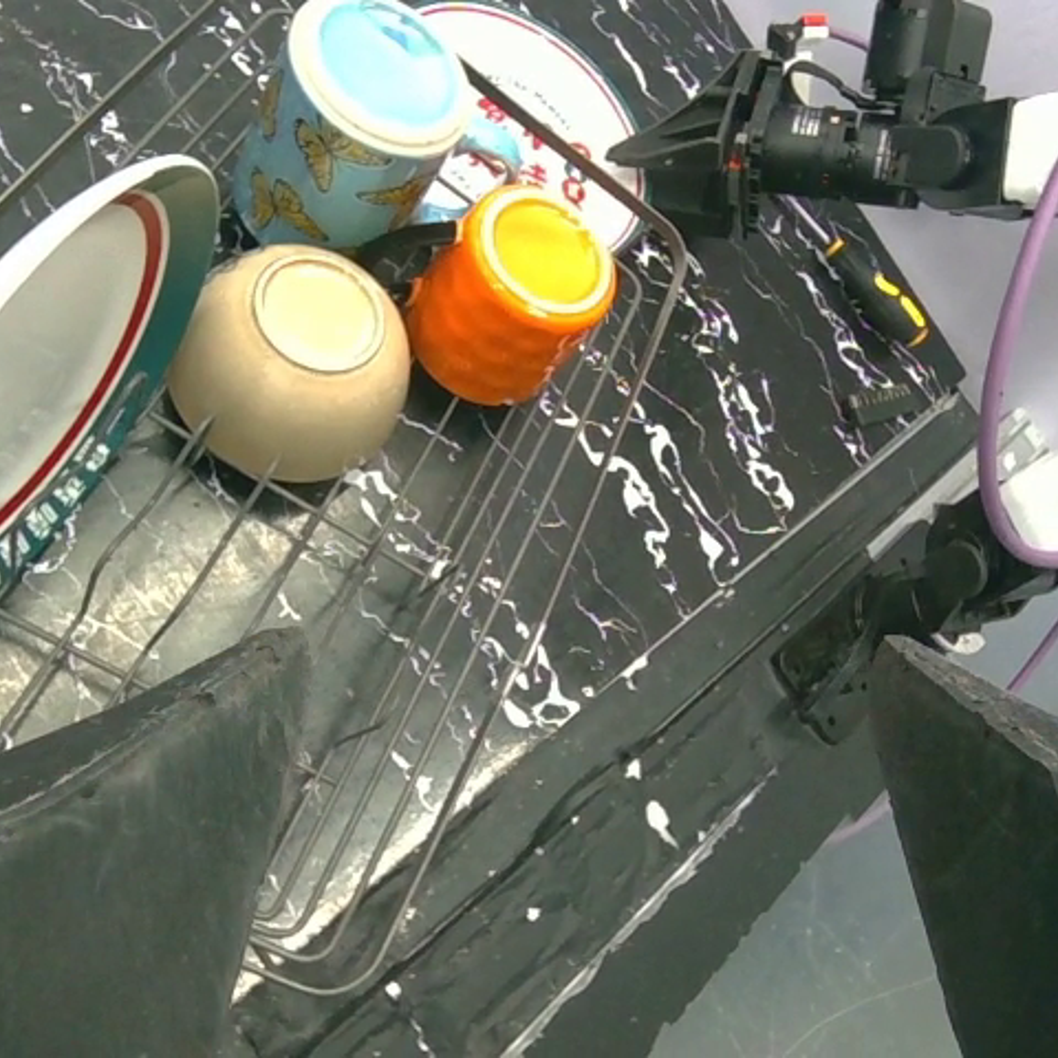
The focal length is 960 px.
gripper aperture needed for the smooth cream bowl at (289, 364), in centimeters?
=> 9.8
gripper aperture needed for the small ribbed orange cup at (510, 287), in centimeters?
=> 11.2
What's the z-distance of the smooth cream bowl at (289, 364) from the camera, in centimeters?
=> 40.8
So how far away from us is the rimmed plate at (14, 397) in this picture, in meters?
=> 0.348
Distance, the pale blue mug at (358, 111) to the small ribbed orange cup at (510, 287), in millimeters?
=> 99
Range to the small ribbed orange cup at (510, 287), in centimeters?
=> 44.8
